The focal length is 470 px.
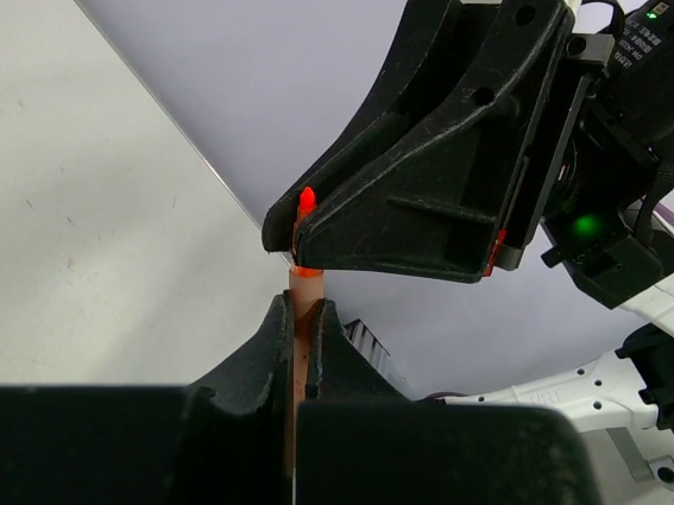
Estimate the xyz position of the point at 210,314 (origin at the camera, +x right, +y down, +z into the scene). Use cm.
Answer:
(-14.2, 7.0, 52.2)

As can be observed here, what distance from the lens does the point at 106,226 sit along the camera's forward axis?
460 millimetres

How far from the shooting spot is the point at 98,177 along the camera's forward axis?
484 millimetres

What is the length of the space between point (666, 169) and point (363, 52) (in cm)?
47.2

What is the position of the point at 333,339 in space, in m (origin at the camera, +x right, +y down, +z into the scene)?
(-0.001, 0.020, 0.106)

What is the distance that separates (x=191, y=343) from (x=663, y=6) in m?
0.447

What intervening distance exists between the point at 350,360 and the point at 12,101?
50.0cm

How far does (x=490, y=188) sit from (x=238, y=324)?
437 millimetres

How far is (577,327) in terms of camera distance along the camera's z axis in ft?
2.423

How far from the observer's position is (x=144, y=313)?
1.462ft

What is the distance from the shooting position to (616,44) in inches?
8.41

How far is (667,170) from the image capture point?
0.777 feet

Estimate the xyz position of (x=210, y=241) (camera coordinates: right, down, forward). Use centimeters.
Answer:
(-16.0, -1.4, 58.8)

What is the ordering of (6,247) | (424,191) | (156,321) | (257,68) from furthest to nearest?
(257,68) > (156,321) > (6,247) > (424,191)

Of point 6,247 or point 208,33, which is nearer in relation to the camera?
point 6,247

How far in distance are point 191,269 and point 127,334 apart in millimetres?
130

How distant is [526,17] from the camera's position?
159 millimetres

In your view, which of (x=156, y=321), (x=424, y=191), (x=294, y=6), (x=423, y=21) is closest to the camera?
(x=424, y=191)

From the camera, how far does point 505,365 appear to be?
79.4cm

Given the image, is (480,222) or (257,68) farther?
(257,68)

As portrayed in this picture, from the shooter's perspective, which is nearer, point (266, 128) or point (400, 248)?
point (400, 248)

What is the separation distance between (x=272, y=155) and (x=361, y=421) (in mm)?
704

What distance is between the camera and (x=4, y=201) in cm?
38.3
